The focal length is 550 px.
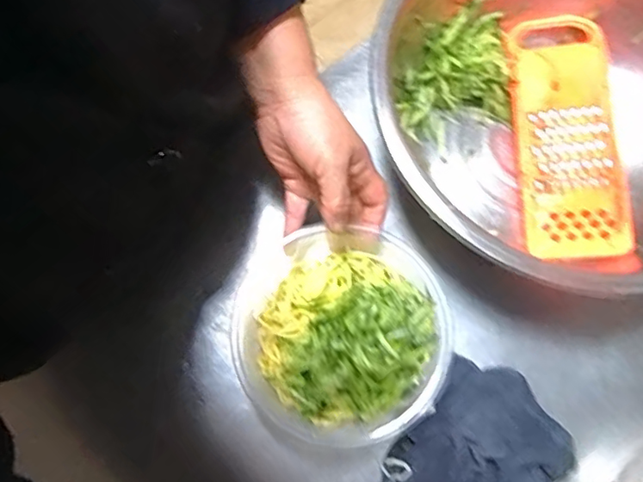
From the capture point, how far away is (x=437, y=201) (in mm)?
399

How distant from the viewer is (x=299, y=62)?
38.7 cm

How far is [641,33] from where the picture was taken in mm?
524

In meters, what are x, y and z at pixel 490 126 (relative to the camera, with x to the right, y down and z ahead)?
(0.166, -0.113, 0.544)

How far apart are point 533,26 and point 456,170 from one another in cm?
16.4

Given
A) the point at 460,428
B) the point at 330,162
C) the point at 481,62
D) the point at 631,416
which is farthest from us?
the point at 481,62

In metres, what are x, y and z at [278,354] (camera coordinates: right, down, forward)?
(-0.035, 0.092, 0.447)

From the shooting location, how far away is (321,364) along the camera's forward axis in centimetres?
41.5

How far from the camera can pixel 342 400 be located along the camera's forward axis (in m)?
0.422

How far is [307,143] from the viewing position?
0.390 meters

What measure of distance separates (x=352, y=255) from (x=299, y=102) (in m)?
0.138

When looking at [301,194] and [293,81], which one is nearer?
[293,81]

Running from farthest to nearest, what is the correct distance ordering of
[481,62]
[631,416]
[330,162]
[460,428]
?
[481,62]
[631,416]
[460,428]
[330,162]

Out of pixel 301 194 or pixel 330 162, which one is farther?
pixel 301 194

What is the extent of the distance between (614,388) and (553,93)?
0.900 feet

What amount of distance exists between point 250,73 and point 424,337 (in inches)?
9.32

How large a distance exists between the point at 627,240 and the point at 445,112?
205 millimetres

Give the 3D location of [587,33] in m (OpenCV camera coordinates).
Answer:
(0.257, -0.200, 0.534)

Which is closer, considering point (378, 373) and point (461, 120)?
point (378, 373)

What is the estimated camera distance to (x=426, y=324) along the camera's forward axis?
16.99 inches

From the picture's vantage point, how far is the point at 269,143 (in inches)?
16.29

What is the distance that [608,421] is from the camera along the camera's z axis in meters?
0.482

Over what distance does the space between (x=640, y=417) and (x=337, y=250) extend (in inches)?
11.83
